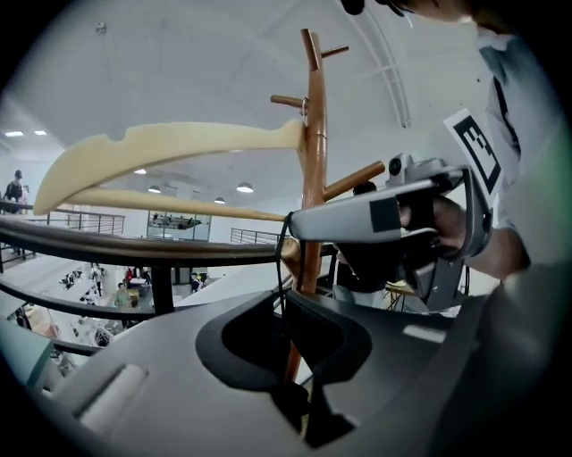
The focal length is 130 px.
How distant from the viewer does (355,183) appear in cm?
15.8

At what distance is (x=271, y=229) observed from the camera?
5.34 metres

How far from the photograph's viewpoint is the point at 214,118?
2387mm

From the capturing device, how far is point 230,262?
45.2 cm

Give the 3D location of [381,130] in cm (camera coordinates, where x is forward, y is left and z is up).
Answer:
(242.5, -238.1, 231.7)

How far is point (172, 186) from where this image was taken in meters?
4.66

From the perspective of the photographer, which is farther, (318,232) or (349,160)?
(349,160)

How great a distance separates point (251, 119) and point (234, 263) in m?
3.31

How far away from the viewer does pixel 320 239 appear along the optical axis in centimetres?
9.0

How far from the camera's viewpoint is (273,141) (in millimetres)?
132

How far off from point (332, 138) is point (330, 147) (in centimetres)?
33.5

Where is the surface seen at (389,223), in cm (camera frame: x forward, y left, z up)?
(6.5, -6.1, 0.1)

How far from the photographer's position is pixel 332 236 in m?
0.08

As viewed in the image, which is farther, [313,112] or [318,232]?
[313,112]

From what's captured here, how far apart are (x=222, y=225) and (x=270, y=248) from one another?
6.94m

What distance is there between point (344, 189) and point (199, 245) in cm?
41.8

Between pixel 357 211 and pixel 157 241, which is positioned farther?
pixel 157 241

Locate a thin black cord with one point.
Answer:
(279, 257)
